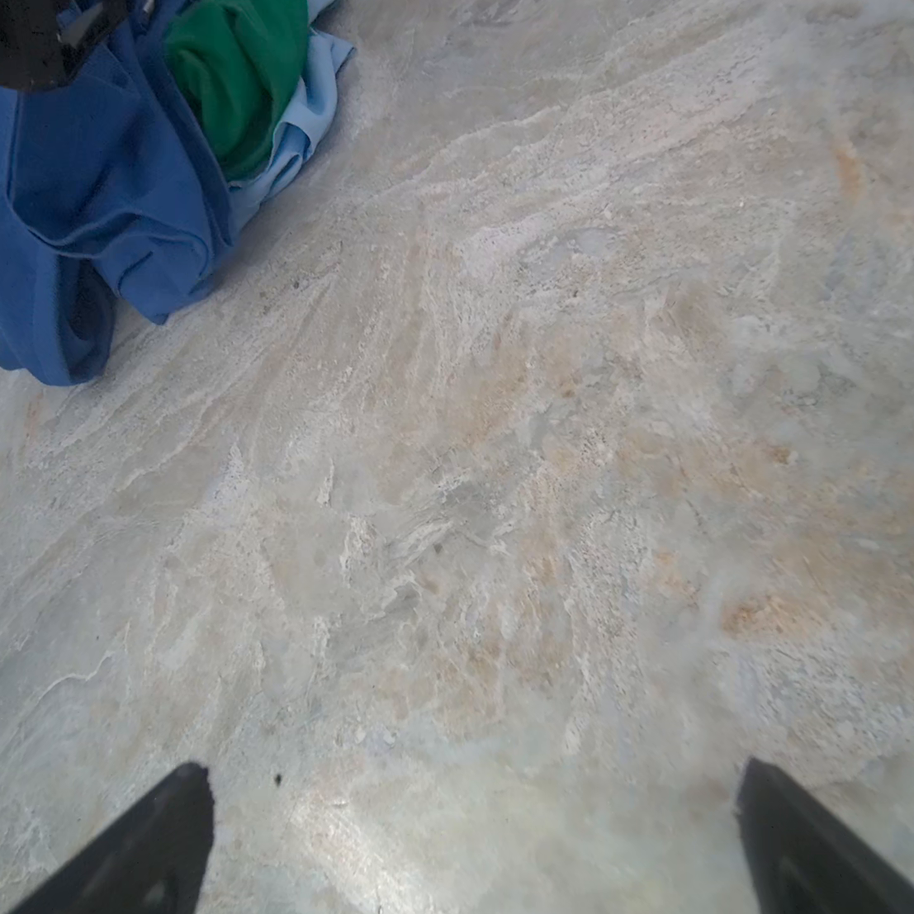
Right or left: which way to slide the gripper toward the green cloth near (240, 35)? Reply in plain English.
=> Relative to the end effector, the green cloth falls on the left.
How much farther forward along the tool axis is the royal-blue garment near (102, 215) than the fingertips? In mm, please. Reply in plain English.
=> The forward distance from the fingertips along the approach axis to the royal-blue garment near (102, 215) is 310 millimetres.
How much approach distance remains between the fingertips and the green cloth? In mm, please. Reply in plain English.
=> In the gripper's forward direction, the gap from the tips to the green cloth measures 358 millimetres.
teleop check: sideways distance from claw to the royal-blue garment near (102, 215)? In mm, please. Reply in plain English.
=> Centering the tool tip on the royal-blue garment near (102, 215) calls for a sideways translation of 224 millimetres to the left.
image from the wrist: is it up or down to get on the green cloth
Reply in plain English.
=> Per the wrist feed, pointing the jaws at the green cloth needs a move up.
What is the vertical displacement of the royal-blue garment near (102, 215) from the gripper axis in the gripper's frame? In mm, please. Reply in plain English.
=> In the end effector's frame, the royal-blue garment near (102, 215)'s up/down displacement from the approach line is 68 millimetres up.
